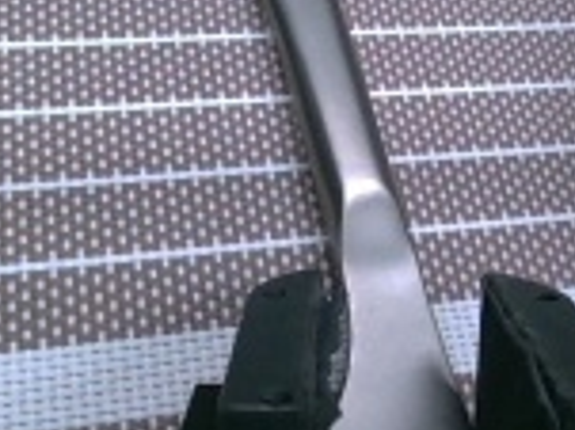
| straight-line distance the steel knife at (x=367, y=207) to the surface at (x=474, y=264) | 2.5 cm |
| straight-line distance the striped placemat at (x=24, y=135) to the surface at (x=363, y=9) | 6.0 cm |
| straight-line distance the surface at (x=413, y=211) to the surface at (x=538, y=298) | 3.7 cm |
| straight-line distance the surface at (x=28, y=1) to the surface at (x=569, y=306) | 9.7 cm |
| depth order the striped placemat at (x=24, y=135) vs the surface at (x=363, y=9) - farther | The surface at (x=363, y=9) |
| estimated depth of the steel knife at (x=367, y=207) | 10.8 cm |
